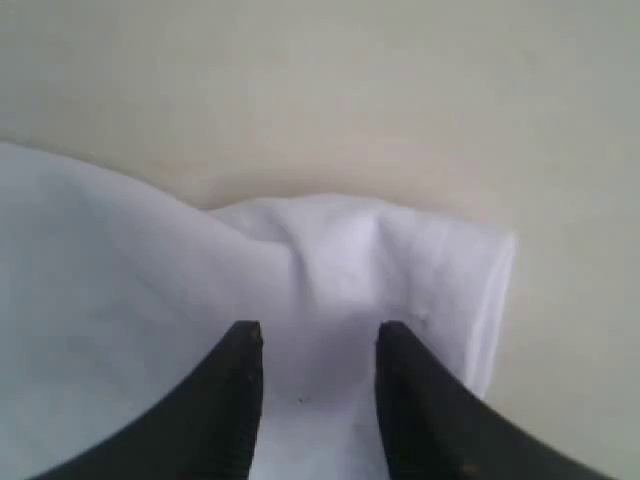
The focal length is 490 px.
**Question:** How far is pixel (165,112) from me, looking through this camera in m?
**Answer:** 0.198 m.

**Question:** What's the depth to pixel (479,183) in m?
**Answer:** Looks like 0.141 m.

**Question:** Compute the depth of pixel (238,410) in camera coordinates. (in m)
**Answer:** Around 0.090 m.

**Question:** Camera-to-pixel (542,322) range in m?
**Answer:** Roughly 0.132 m from the viewpoint.

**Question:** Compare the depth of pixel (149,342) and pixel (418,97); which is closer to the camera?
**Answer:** Pixel (418,97) is closer.

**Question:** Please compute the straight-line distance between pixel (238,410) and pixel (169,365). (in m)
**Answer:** ~0.095 m

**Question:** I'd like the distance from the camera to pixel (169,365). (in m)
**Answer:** 0.175 m or so.

